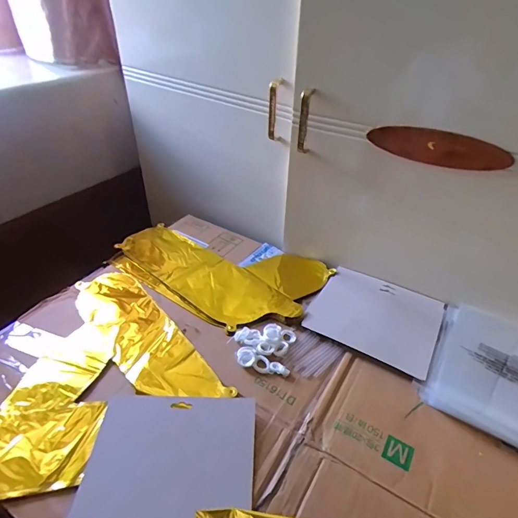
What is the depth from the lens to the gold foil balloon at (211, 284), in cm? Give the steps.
Edge pixels: (115, 244), (319, 290)
Actual size across the line of sight ≈ 40.8 cm
Size in pixels = √((319 - 115)² + (290 - 244)²) = 209 px
Focal length ≈ 370 px
Depth = focal length · actual size / size in pixels = 370 · 40.8 / 209 = 72.2 cm
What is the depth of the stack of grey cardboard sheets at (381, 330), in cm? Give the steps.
Edge pixels: (311, 301), (432, 357)
Actual size across the line of sight ≈ 22.4 cm
Size in pixels = √((432 - 311)² + (357 - 301)²) = 133 px
Depth = focal length · actual size / size in pixels = 370 · 22.4 / 133 = 62.3 cm
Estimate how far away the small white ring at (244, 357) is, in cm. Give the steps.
Edge pixels: (246, 346), (246, 367)
Actual size across the line of sight ≈ 3.1 cm
Size in pixels = 367 - 346 = 21 px
Depth = focal length · actual size / size in pixels = 370 · 3.1 / 21 = 54.6 cm
